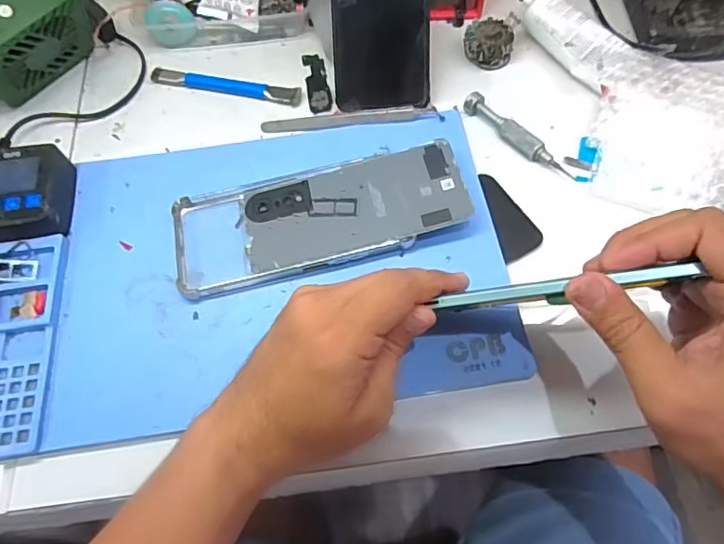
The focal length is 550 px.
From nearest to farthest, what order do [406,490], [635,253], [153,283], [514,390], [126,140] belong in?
[635,253], [514,390], [153,283], [126,140], [406,490]

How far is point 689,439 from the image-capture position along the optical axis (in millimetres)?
233

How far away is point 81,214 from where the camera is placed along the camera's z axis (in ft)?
1.36

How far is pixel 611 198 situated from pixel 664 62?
0.12m

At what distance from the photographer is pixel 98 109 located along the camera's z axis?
47.4 cm

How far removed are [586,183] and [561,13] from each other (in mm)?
153

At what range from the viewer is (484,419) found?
346mm

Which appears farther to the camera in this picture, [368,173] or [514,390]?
[368,173]

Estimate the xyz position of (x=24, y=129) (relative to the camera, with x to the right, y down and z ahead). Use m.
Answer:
(-0.288, -0.122, 0.454)

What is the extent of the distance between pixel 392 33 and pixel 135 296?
0.28 metres

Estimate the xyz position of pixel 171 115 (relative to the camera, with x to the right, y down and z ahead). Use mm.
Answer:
(-167, -138, 467)

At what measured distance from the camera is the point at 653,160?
0.40 meters

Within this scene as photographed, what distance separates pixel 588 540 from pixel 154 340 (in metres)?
0.39

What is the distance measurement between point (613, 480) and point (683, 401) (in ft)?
1.05

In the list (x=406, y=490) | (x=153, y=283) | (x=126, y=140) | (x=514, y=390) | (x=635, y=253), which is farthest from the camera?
(x=406, y=490)

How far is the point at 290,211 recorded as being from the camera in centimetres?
39.9

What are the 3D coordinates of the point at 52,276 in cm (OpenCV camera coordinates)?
(-22.1, 0.2, 38.8)

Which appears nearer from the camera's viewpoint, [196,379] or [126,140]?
[196,379]

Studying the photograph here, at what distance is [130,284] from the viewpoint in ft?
1.27

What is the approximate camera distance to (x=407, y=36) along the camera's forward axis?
1.391 ft

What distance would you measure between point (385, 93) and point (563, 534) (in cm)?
40.1

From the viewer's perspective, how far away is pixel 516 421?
34.6 centimetres

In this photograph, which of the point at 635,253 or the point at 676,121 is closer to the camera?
the point at 635,253
